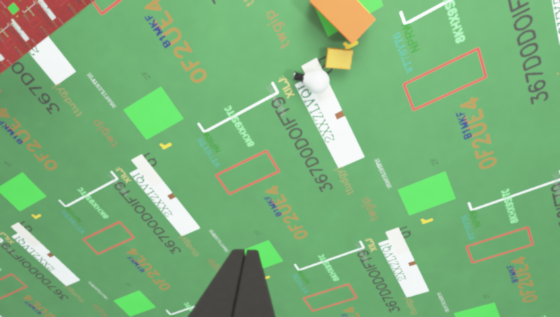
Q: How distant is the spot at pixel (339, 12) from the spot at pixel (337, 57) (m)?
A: approx. 0.05 m
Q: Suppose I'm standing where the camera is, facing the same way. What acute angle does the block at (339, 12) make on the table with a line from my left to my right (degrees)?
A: approx. 41°
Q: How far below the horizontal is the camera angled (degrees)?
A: approx. 64°
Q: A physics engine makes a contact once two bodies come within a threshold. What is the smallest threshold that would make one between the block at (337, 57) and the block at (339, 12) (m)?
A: approx. 0.01 m
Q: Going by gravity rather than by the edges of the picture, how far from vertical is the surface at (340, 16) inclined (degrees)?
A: approx. 90°
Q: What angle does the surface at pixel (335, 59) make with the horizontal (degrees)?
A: approx. 0°
